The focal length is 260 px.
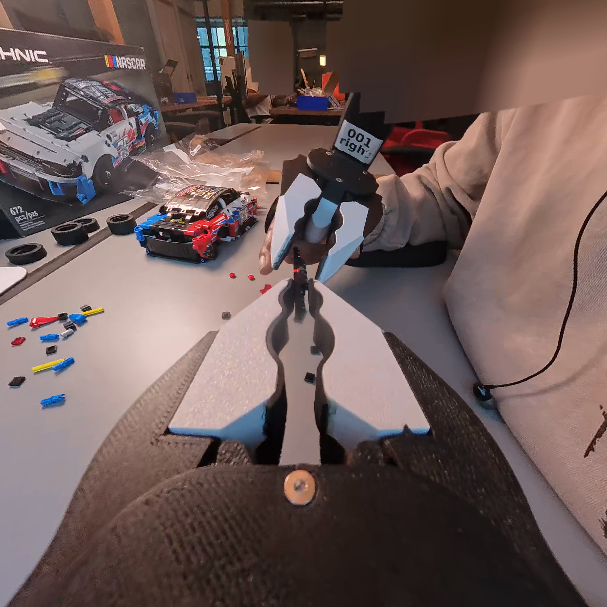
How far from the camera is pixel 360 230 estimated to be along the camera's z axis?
21.5 cm

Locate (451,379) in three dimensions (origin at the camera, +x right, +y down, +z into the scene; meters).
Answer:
(0.135, 0.070, 0.240)

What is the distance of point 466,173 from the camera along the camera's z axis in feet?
1.034

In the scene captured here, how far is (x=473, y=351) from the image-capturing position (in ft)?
0.811

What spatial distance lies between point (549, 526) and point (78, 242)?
63.1cm

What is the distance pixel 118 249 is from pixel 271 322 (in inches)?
17.18

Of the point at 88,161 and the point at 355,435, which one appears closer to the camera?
the point at 355,435

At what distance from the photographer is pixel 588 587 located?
0.138 metres

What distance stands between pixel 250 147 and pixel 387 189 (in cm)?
86.4

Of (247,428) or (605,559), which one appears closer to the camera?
(247,428)

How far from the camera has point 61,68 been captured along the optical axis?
0.443 metres

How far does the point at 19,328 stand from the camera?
10.97 inches

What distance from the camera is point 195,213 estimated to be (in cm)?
39.7

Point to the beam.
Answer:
(299,299)

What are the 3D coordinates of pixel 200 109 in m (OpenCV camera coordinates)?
(-1.354, -2.540, 3.489)

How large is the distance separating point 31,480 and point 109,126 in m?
0.624

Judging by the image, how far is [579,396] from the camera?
16.8 centimetres

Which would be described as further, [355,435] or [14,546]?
[14,546]
